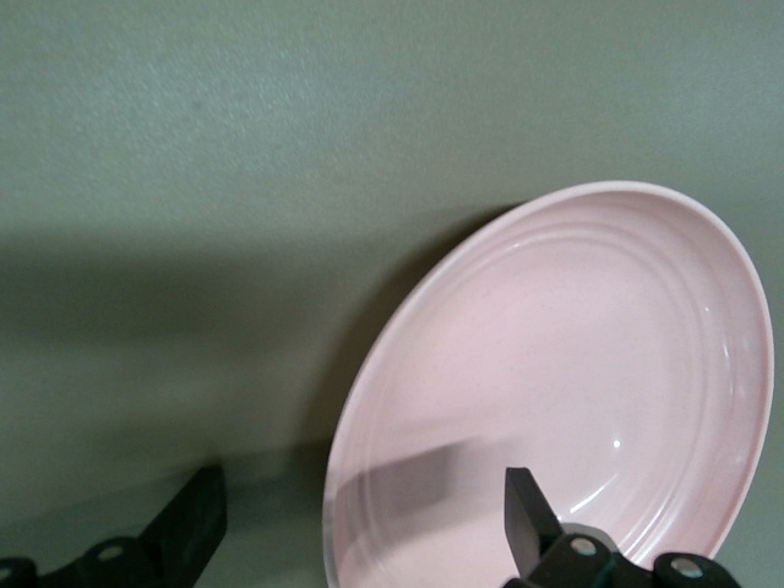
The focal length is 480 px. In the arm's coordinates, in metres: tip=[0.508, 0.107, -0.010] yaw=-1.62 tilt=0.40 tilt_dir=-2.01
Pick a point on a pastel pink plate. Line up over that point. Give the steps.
Pastel pink plate: pixel (586, 346)
Where the gripper would land: (366, 478)
Gap right in the picture ≈ 0.092 m
Gap up in the picture ≈ 0.036 m
Picture right, in the arm's axes = (cos(yaw), sin(yaw)) = (cos(-1.62), sin(-1.62)) = (-0.049, -0.999)
Picture up, in the arm's axes = (-sin(yaw), cos(yaw)) = (0.999, -0.049)
Move = gap right × picture right + gap up × picture up = 0.092 × (-0.049, -0.999) + 0.036 × (0.999, -0.049) = (0.031, -0.094) m
Target = tip + move = (0.508, 0.107) + (0.031, -0.094) = (0.539, 0.013) m
Distance to move = √(0.031² + (-0.094)²) = 0.099 m
Already lined up (within 0.02 m)? 0.099 ≥ 0.02, so no
